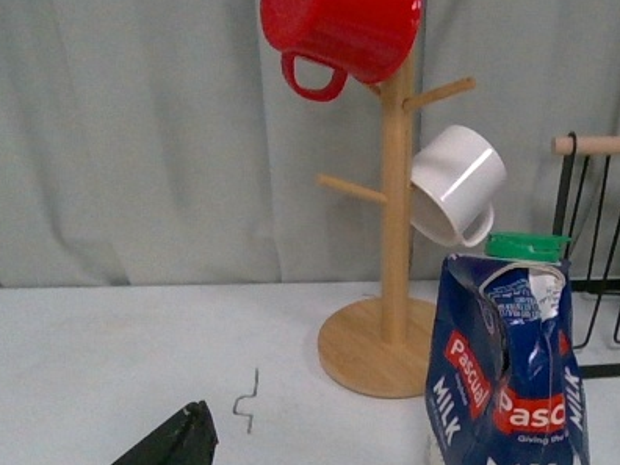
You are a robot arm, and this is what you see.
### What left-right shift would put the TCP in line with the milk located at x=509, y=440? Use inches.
Right 1.3 in

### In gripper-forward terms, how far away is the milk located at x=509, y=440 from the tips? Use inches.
3.8 in

